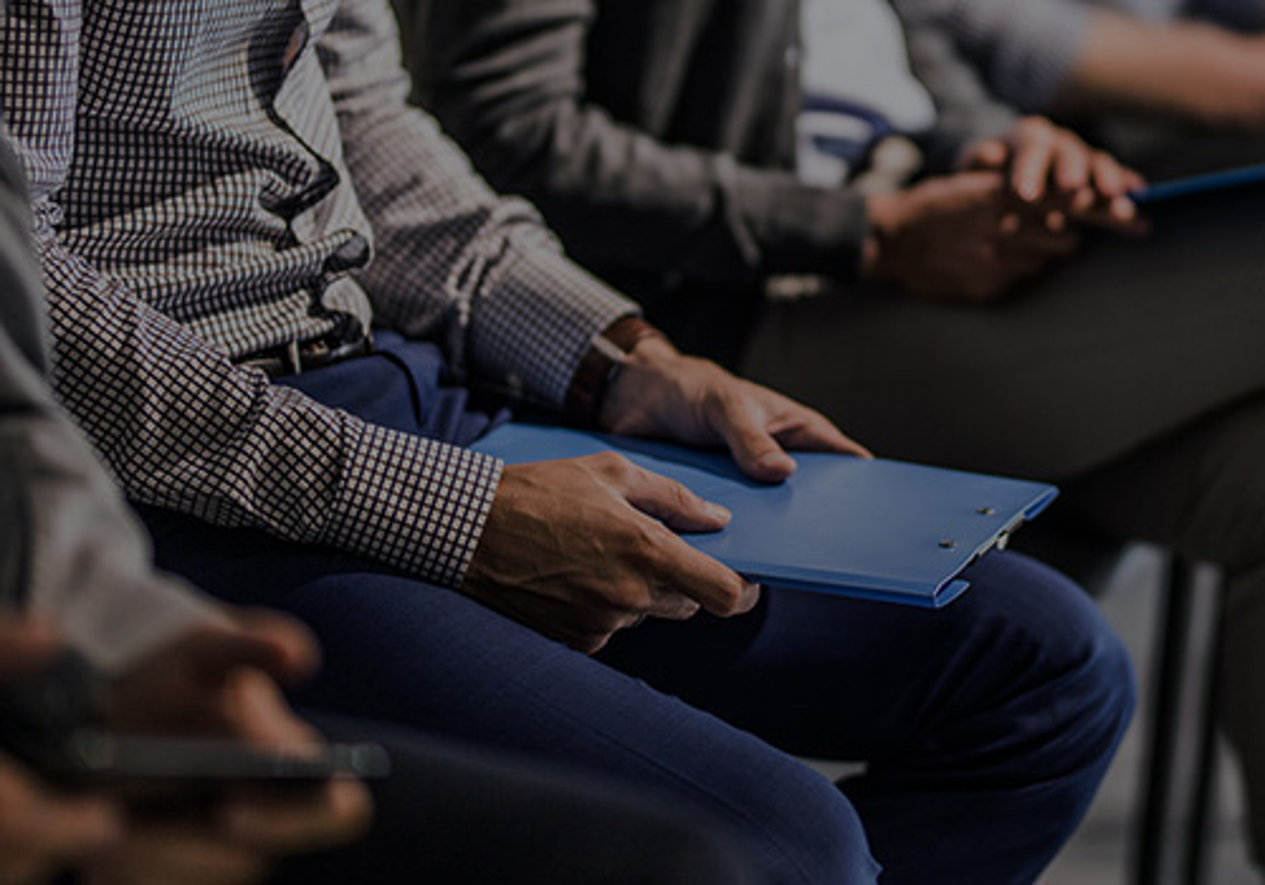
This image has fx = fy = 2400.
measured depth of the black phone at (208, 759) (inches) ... 37.2
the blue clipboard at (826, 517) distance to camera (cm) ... 139.6
